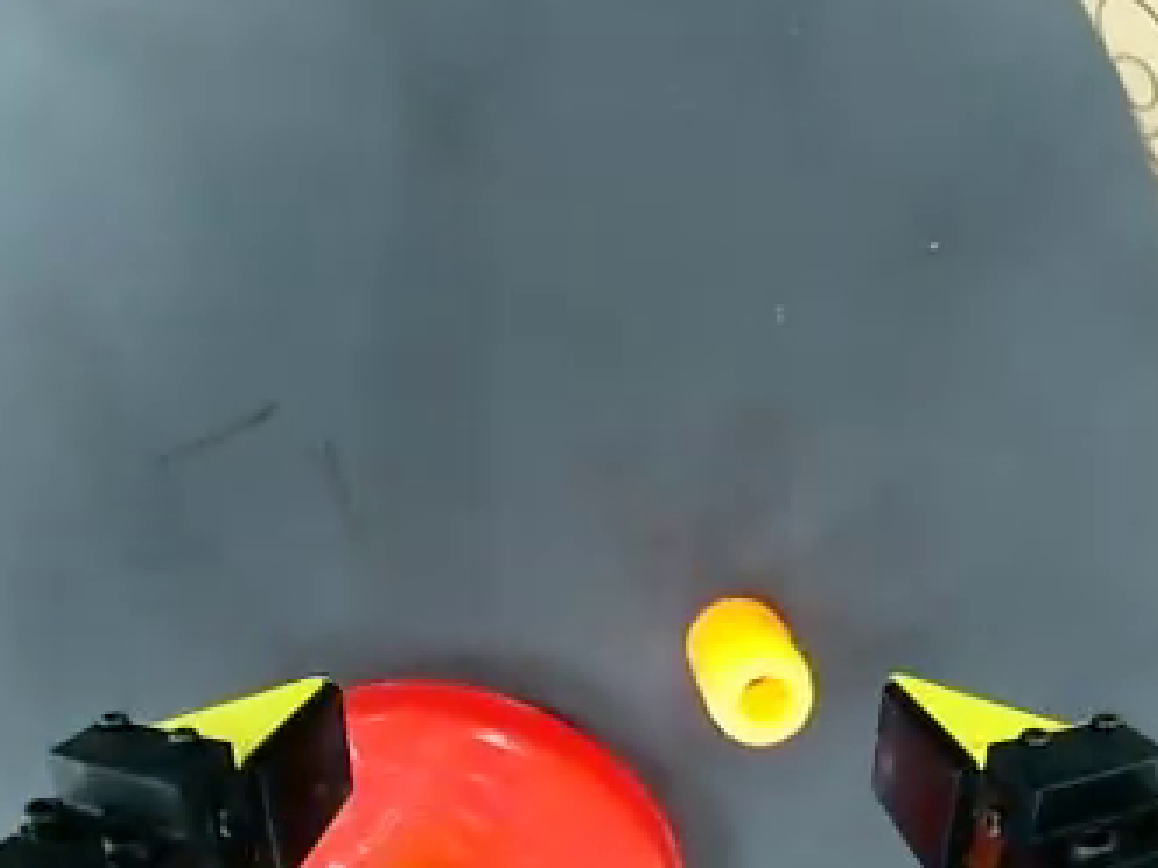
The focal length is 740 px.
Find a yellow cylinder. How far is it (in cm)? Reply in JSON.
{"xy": [753, 673], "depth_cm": 18.2}
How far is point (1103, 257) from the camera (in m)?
0.224
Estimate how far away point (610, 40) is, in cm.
22.5
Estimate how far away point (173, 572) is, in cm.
22.9
